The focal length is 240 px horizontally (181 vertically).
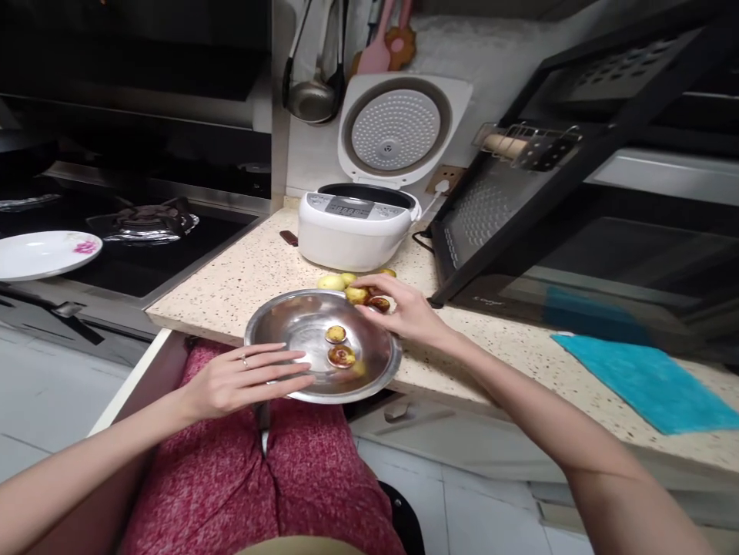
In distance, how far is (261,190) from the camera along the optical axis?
84.2 cm

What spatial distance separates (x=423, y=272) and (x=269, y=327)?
1.345 feet

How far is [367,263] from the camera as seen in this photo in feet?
1.669

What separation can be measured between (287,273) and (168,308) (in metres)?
0.229

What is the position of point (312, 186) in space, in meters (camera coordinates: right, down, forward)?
(-0.172, -0.371, 0.720)

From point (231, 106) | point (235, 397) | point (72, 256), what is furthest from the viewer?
point (231, 106)

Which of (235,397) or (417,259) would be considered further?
(417,259)

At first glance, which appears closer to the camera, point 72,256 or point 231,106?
point 72,256

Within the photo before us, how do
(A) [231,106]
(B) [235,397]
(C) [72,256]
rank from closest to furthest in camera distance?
(B) [235,397] → (C) [72,256] → (A) [231,106]

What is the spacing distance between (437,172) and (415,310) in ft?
1.828

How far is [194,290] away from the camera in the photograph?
0.373m

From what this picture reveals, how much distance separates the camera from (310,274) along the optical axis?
493 millimetres

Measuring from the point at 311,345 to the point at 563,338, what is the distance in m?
0.458

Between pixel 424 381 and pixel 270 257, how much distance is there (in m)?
0.411

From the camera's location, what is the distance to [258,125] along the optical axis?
498mm

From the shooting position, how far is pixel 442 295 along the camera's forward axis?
0.494m

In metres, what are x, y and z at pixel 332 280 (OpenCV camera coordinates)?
(-0.066, 0.007, 0.433)

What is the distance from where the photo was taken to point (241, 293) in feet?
1.302

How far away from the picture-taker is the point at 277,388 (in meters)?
0.229

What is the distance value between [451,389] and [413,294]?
189 millimetres

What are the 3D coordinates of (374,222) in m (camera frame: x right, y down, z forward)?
(0.006, -0.121, 0.414)

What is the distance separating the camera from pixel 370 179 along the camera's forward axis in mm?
614
